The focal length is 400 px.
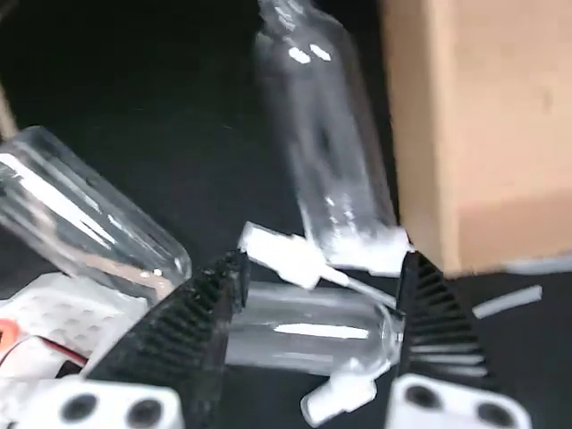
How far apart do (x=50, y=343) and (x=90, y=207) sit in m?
0.085

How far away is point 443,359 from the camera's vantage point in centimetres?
8.6

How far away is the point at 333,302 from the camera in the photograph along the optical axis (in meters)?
0.224

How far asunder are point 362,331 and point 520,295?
0.096 meters

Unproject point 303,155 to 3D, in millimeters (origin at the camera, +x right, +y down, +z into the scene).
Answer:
(11, -26, 192)

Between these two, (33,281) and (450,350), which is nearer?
(450,350)

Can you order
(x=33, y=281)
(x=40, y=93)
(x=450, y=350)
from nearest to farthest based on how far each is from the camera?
(x=450, y=350)
(x=40, y=93)
(x=33, y=281)

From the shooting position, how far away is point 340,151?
19.0 centimetres

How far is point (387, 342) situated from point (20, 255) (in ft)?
0.658

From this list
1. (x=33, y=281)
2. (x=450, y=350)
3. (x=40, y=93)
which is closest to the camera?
(x=450, y=350)

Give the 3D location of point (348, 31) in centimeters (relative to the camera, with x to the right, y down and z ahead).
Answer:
(2.9, -7.7, 17.7)

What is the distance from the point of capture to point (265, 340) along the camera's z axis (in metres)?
0.227

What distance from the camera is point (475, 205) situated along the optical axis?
0.212 meters

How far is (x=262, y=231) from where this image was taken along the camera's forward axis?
0.207m

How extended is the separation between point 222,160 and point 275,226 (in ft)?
0.144

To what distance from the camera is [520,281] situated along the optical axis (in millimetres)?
235

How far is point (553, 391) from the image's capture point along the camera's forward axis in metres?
0.269

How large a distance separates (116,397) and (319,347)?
0.552 feet

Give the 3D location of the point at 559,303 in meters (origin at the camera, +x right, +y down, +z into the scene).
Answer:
(0.167, 0.056, 0.243)

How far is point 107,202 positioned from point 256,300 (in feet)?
0.298

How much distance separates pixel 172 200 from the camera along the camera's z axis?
0.200m

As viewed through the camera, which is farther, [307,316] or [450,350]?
[307,316]

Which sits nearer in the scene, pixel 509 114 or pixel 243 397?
pixel 509 114
